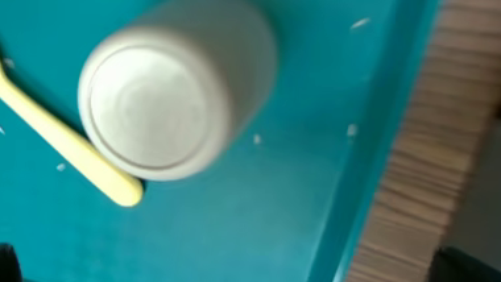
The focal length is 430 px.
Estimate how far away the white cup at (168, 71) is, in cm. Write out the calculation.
True size ≈ 5.2 cm
Edges: (125, 28), (234, 136)
Size in pixels = √((234 - 125)² + (136 - 28)²) = 153 px
Distance = focal length · true size / size in pixels = 430 · 5.2 / 153 = 14.6 cm
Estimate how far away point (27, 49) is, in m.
0.245
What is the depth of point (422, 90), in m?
0.210
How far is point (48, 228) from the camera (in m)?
0.282
